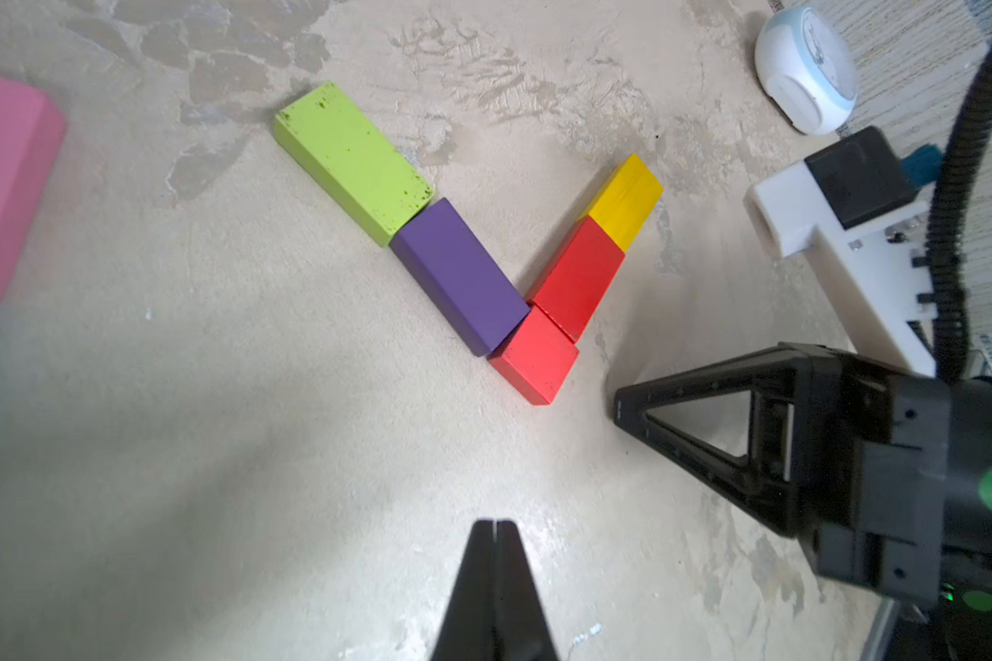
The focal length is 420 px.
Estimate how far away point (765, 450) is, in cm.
18.9
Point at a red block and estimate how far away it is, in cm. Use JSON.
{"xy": [577, 278], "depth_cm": 21.1}
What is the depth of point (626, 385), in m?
0.23
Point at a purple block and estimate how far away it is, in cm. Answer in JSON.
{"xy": [458, 275], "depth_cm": 18.1}
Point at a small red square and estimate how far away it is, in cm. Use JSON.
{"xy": [534, 358], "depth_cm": 18.7}
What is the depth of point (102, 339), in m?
0.13
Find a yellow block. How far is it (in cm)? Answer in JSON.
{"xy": [626, 199], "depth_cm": 24.9}
